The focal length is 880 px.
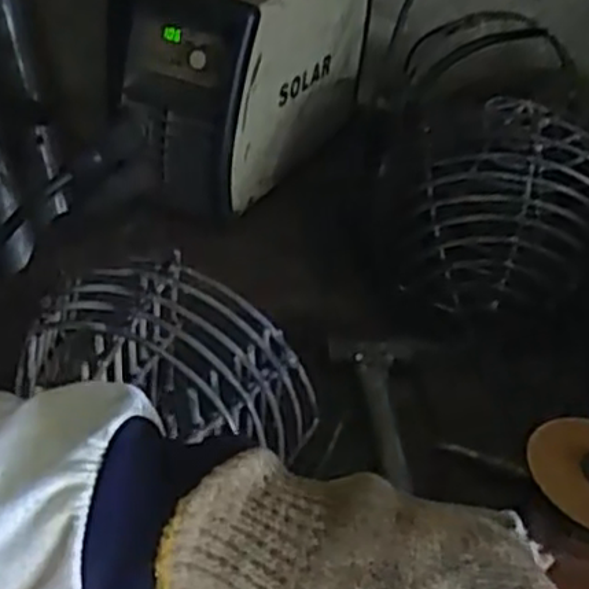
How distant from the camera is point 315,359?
2.492 feet

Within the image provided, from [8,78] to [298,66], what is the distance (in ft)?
2.017

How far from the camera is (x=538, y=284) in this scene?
75.4 cm

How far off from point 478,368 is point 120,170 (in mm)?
391

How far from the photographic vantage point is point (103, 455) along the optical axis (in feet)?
0.907

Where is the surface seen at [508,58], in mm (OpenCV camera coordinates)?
(248, -277, 1071)

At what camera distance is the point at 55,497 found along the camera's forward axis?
27.0 cm

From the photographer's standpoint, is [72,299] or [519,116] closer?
[72,299]

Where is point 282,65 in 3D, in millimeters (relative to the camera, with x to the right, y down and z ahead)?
(-15, -230, 896)

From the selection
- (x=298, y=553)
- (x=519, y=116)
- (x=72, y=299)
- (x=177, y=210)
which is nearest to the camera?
(x=298, y=553)

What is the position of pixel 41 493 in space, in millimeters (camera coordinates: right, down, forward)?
(-80, 63, 271)

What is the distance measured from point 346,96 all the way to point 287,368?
53.1 centimetres

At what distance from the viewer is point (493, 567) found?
25.4 centimetres

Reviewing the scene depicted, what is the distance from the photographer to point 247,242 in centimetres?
89.5

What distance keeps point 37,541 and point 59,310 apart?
1.134ft

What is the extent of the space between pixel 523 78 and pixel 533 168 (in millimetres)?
331

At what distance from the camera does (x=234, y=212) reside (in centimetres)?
91.0

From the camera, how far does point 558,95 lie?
1058 millimetres

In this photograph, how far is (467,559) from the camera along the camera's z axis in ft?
0.832

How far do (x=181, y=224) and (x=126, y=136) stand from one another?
108 mm

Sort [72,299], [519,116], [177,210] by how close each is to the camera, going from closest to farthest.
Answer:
[72,299], [519,116], [177,210]

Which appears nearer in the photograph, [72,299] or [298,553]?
[298,553]
